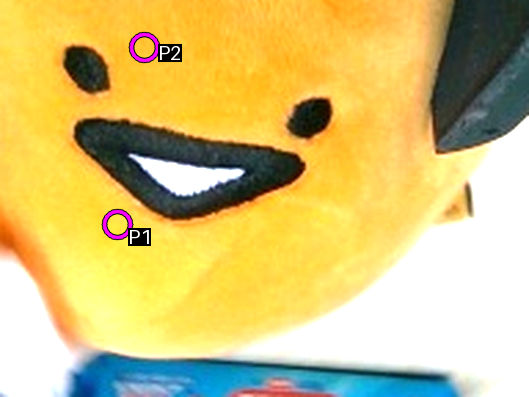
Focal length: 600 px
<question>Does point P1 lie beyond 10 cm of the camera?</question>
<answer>no</answer>
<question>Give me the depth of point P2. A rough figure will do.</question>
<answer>The estimated depth of point P2 from the camera is 7 cm.</answer>
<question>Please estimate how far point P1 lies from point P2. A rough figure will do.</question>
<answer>The distance of point P1 from point P2 is about 3 cm.</answer>
